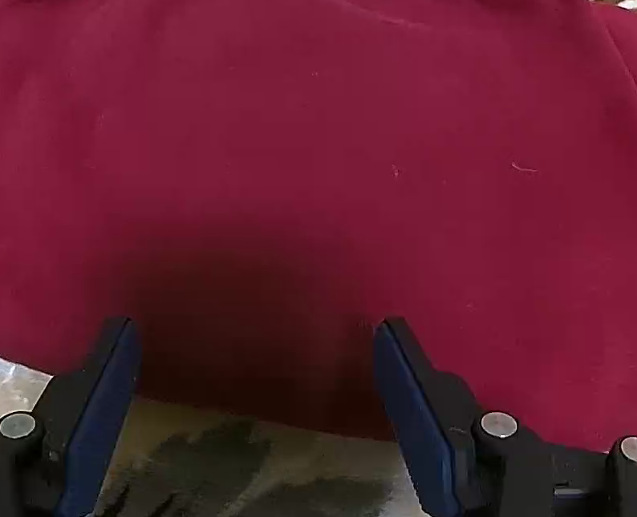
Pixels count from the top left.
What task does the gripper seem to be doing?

It seems to be handling a piece of cloth, perhaps about to grasp or fold it.

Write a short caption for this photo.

An open robot gripper hovers over a dark red piece of fabric.

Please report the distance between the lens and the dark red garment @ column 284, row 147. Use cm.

18.2 centimeters.

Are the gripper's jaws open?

Yes, they are apart.

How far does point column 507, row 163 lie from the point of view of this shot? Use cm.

17.9 centimeters.

